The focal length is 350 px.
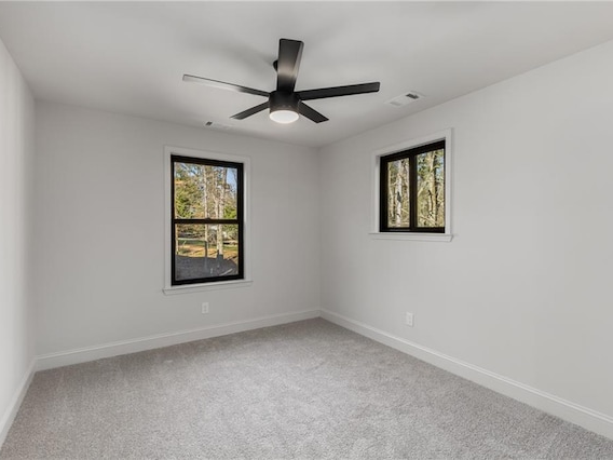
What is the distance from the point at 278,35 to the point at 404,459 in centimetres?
249

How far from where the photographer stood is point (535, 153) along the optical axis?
97.8 inches

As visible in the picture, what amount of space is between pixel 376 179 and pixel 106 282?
9.71 ft

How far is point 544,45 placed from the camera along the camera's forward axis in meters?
2.17

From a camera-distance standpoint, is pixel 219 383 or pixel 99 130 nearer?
pixel 219 383

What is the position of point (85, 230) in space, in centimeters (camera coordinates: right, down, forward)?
(-206, 0, 325)

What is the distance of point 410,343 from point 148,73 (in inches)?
129

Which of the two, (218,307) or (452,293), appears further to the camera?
(218,307)

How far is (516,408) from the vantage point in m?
2.44

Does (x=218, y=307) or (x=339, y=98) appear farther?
(x=218, y=307)

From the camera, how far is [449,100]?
3.06 metres

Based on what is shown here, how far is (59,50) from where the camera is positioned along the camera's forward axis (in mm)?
2214

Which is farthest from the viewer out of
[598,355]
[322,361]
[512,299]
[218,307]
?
[218,307]

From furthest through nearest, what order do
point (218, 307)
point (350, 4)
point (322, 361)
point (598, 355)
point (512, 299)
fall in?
1. point (218, 307)
2. point (322, 361)
3. point (512, 299)
4. point (598, 355)
5. point (350, 4)

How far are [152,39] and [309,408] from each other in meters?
2.59

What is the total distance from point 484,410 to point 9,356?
3.17m

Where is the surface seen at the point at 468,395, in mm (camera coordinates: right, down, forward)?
(1215, 1239, 2615)

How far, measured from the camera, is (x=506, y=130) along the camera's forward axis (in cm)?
267

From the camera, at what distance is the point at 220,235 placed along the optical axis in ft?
13.7

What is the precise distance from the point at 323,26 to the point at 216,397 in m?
2.57

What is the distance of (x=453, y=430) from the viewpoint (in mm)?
2175

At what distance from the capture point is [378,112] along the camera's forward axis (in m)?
3.39

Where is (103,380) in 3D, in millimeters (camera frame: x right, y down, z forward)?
(-1662, 1229, 2847)
